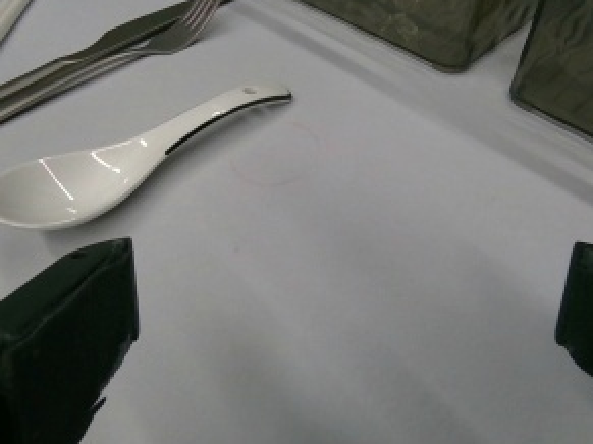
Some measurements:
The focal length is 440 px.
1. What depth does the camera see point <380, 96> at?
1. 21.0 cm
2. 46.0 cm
1
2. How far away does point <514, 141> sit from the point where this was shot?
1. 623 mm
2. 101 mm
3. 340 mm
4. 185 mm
4
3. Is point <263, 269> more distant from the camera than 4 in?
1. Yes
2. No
1
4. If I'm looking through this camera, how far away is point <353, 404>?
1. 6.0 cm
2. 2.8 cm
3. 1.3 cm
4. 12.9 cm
4
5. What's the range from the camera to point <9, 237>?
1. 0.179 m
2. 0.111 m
1
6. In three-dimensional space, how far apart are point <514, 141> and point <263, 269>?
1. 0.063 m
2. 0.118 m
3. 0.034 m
2
